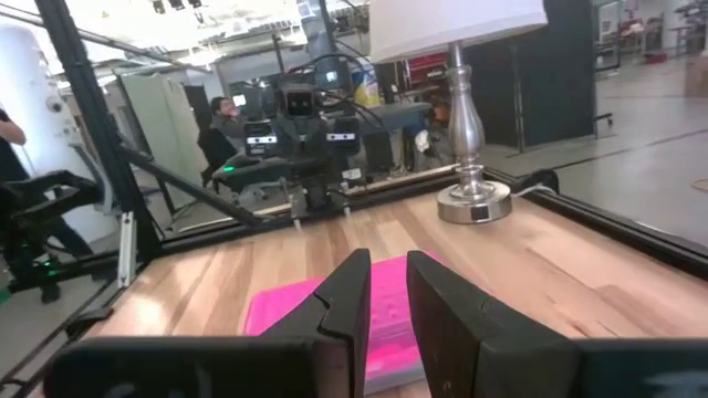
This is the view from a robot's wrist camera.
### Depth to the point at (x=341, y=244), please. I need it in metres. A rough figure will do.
about 0.6 meters

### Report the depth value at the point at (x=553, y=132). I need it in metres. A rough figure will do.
about 4.0 meters

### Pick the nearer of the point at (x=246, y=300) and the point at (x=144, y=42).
the point at (x=246, y=300)

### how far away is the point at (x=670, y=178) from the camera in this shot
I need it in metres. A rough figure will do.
about 2.8 meters

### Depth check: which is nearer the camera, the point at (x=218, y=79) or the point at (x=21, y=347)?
the point at (x=21, y=347)

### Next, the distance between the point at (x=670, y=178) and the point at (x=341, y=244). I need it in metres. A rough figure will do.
about 3.3 meters

